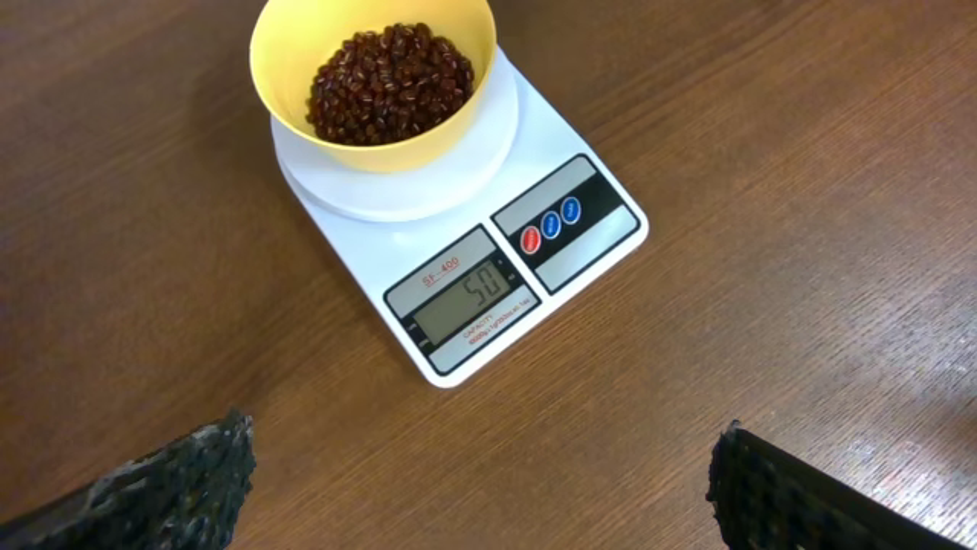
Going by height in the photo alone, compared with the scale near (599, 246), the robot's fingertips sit lower.
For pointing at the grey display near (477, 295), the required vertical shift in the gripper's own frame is down.
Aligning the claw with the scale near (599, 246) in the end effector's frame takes 0.06 m to the right and 0.04 m down.
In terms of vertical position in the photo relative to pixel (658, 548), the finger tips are further up.
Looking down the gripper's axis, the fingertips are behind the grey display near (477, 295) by 0.17 m.
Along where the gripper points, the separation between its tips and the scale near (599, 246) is 0.19 m.
